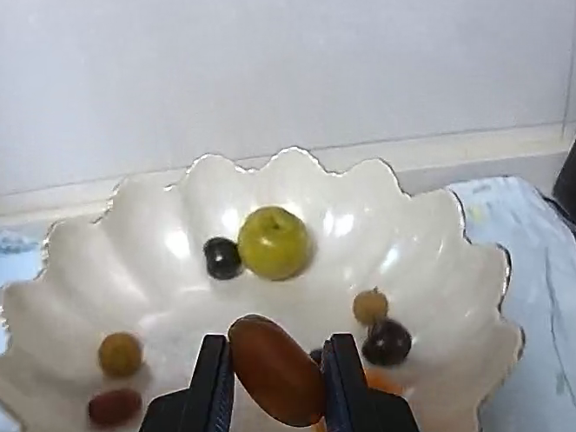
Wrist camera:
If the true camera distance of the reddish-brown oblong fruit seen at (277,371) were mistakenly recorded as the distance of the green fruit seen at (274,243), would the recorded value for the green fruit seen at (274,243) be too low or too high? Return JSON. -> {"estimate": "too low"}
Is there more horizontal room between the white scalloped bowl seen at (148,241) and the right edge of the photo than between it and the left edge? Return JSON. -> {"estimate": "yes"}
